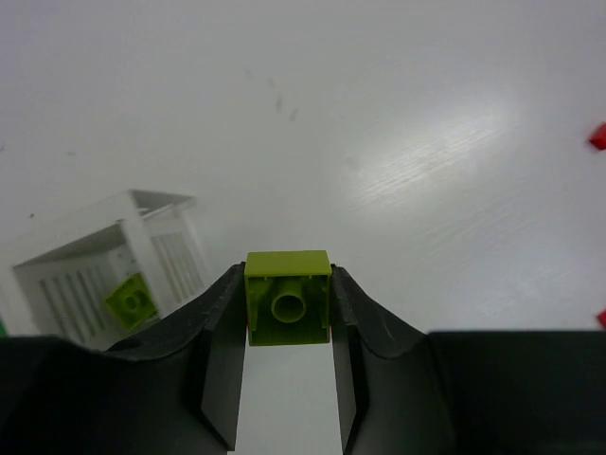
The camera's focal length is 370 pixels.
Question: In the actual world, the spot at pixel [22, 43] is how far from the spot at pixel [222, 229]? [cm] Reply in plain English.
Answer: That's roughly 25.9 centimetres.

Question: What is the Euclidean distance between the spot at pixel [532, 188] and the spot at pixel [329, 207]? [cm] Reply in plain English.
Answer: Around 19.0 centimetres, point to point.

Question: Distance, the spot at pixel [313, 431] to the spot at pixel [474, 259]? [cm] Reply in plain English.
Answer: About 22.3 centimetres.

